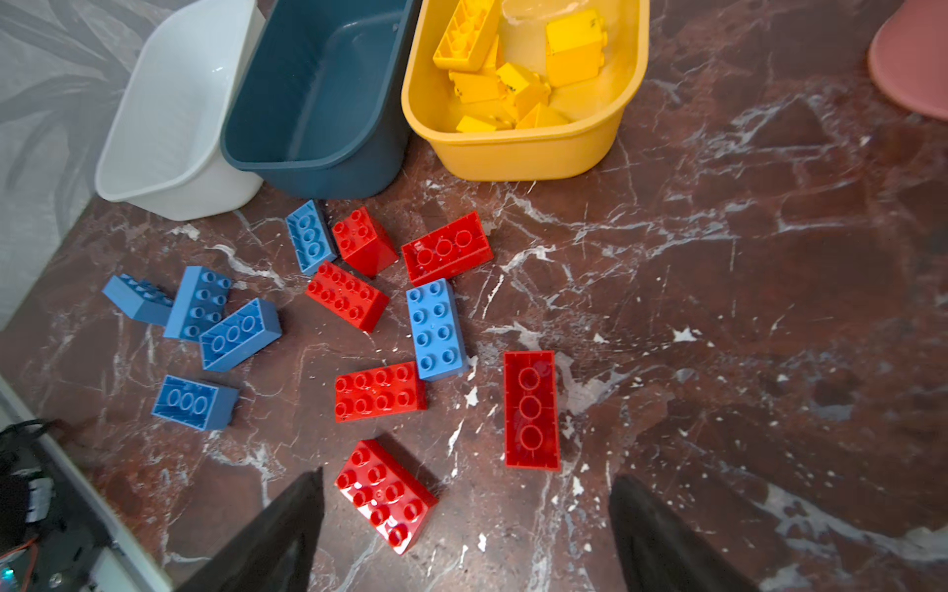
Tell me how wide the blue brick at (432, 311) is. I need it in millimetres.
33 millimetres wide.
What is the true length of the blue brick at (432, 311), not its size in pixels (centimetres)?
I'd guess 6.5 centimetres.
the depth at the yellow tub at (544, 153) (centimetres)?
About 22.6 centimetres from the camera.
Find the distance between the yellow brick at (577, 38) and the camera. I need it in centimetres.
Estimated at 25.6 centimetres.
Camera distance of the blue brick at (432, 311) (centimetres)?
It's roughly 23.7 centimetres from the lens.
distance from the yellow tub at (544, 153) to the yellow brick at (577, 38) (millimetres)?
Just about 106 millimetres.
